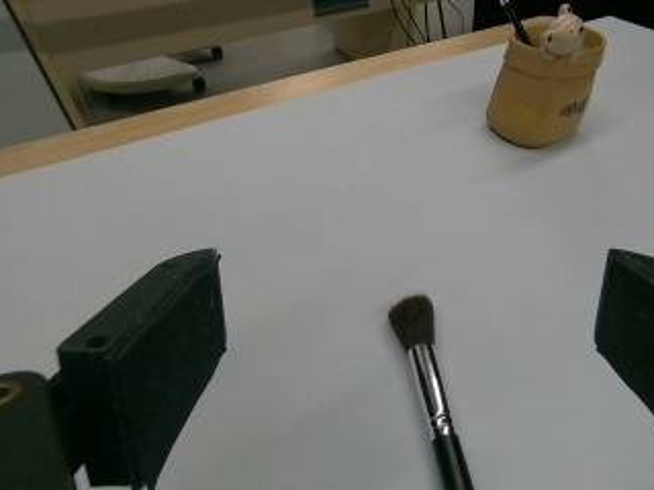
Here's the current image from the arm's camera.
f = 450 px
[INFO] d(the spot at (610, 137), the brush at pixel (430, 388)): 12 in
[INFO] closer to viewer the spot at (223, 452) vs the spot at (21, 86): the spot at (223, 452)
[INFO] the brush at pixel (430, 388) depth (from camera): 8 in
[INFO] nearer item, the spot at (491, 199) vs the spot at (610, 137): the spot at (491, 199)
[INFO] distance from camera to the spot at (54, 194): 14 in
[INFO] closest to lens, the spot at (522, 117) or the spot at (129, 82): the spot at (522, 117)
